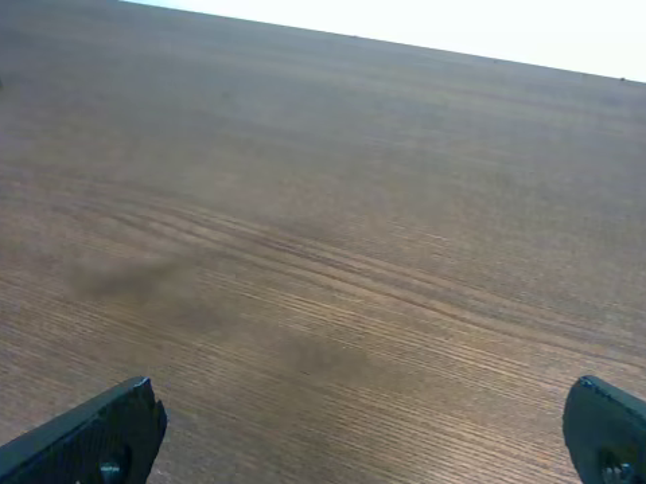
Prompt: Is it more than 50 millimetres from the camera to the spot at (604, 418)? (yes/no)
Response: Yes

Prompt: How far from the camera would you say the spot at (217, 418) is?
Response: 231 millimetres

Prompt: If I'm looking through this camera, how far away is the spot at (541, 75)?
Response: 510 millimetres

